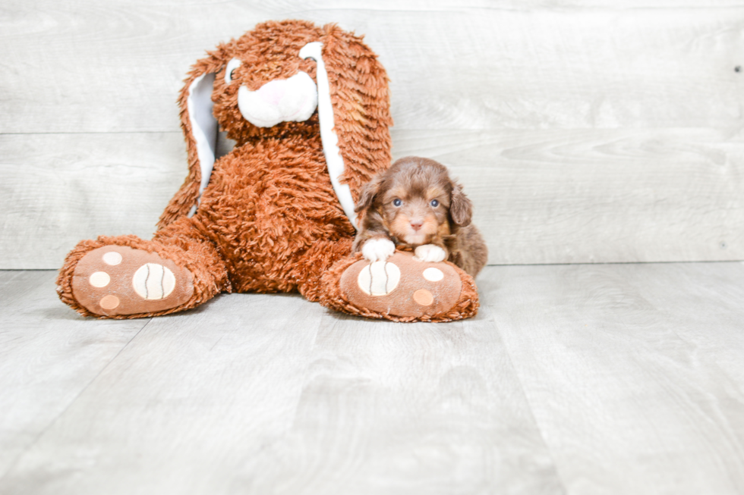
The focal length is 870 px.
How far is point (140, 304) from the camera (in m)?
1.037
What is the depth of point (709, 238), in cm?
138.5
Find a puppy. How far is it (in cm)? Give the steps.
Location: (418, 216)
Edge pixels: (360, 192), (487, 248)
Size in the image = sqrt((487 - 360)^2 + (248 - 192)^2) = 139 px
Physical size: about 16.6 cm
Distance from the camera = focal length * physical size / size in the image = 870 * 16.6 / 139 = 103.9 cm
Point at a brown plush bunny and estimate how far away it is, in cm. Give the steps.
Location: (257, 184)
Edge pixels: (121, 317), (373, 54)
Size in the image = sqrt((373 - 121)^2 + (317 - 54)^2) = 364 px
Physical size: about 48.2 cm
Distance from the camera = focal length * physical size / size in the image = 870 * 48.2 / 364 = 115.2 cm
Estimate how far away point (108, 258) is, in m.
1.033
